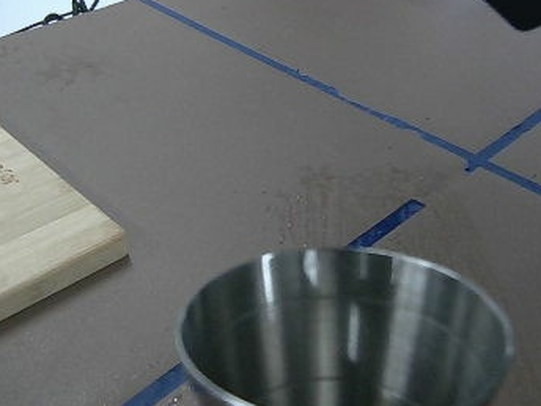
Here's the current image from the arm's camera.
The estimated depth of the jigger located at (343, 364) from the camera is 14.3 cm.
A straight line from the spot at (227, 151) to the jigger located at (343, 364) would be 38.0 cm long.
The straight-line distance between the spot at (145, 2) and the spot at (511, 405) is 53.5 cm.
From the viewpoint of this photo, the spot at (151, 136) is 52.8 cm away.
Going straight from the spot at (176, 284) to the spot at (305, 123) covers 19.4 cm.
From the camera's viewpoint, the farther of the spot at (305, 123) and the spot at (511, 405) is the spot at (305, 123).
The distance between the camera and the spot at (486, 40) comes out to 68.3 cm.
